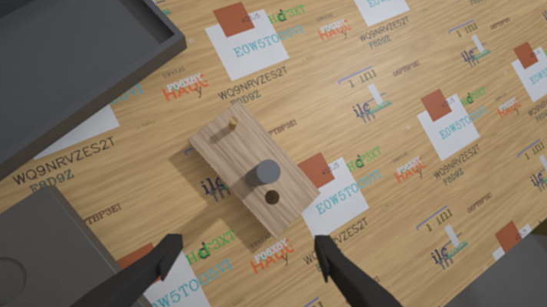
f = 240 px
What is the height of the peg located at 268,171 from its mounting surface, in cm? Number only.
6.6
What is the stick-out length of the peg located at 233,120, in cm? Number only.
2.1
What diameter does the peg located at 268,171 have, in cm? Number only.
1.7
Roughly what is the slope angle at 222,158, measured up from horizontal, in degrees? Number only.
0
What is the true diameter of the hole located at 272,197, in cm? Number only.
1.5
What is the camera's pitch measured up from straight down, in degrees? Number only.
17
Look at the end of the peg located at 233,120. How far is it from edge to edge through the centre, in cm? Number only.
0.8
